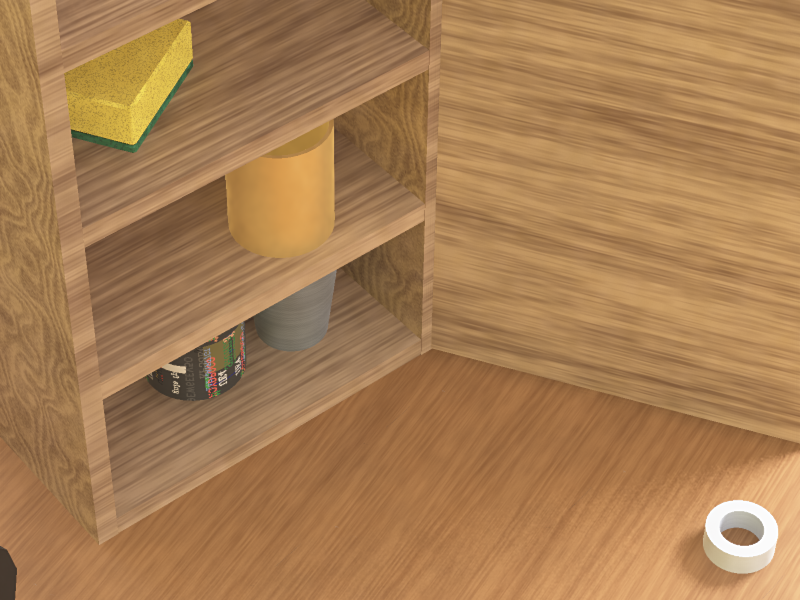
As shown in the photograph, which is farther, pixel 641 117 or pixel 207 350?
pixel 207 350

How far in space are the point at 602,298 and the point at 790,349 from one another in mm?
139

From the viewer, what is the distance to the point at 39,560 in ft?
5.346

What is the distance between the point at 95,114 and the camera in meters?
1.470

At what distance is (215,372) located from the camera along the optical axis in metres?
1.692

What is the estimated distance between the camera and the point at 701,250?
1.611m

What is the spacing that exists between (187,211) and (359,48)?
7.39 inches

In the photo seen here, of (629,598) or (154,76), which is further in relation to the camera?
(629,598)

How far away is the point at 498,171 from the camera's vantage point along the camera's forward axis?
162.4 cm

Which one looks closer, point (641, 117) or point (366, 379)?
point (641, 117)

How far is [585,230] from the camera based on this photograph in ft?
5.364

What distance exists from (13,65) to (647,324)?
21.31 inches

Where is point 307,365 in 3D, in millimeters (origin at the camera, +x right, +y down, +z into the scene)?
(-70, 49, 1742)

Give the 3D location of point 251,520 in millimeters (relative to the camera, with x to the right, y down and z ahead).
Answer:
(-106, 158, 1657)

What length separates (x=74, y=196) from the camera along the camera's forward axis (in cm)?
141.1

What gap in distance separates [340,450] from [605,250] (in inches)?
9.73

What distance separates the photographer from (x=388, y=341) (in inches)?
69.29
